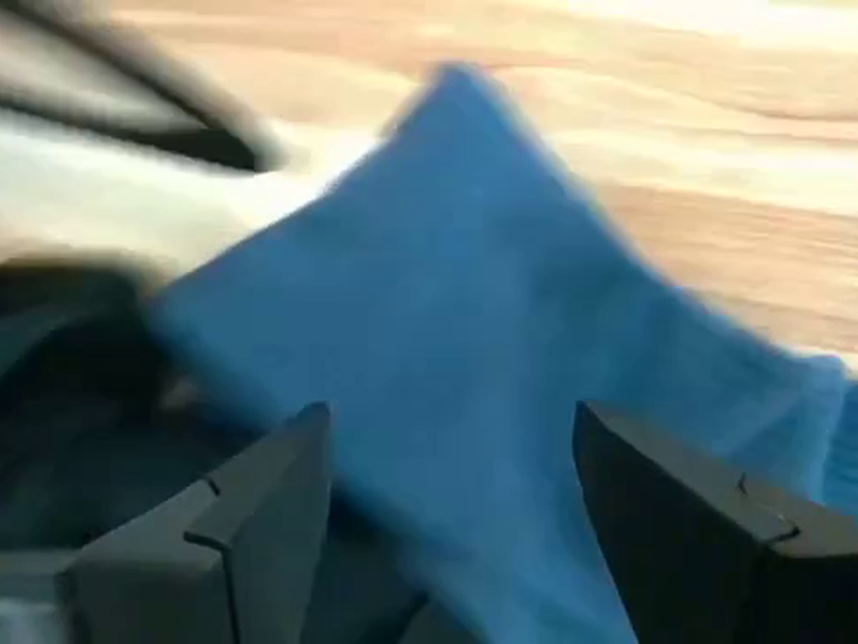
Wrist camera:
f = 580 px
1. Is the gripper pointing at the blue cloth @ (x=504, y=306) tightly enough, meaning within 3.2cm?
Yes.
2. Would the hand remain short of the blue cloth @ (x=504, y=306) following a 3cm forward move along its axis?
Yes.
